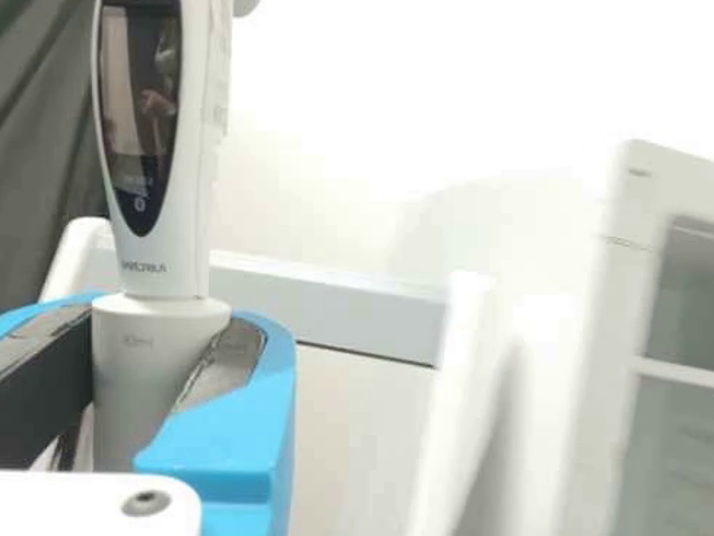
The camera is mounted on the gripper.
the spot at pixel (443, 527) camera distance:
34 centimeters
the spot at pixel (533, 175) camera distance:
42 centimeters
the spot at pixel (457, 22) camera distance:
115 centimeters
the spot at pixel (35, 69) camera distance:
117 centimeters
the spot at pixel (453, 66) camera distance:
114 centimeters
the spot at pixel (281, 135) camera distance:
123 centimeters
